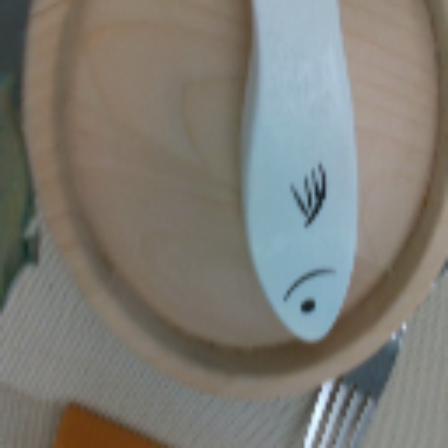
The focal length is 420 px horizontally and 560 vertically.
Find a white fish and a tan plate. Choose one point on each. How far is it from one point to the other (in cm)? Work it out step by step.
White fish: pixel (302, 159), depth: about 12.0 cm
Tan plate: pixel (124, 194), depth: about 13.7 cm
Gap across the image: about 5.4 cm
Depth gap = 13.7 - 12.0 = 1.7 cm
Total distance = sqrt(gap across the image^2 + depth gap^2) = sqrt(5.4^2 + 1.7^2) = 5.7 cm
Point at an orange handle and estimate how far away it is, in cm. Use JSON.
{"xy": [106, 432], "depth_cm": 17.9}
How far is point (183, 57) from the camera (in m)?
0.12
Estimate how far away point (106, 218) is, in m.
0.14
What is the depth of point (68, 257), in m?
0.14
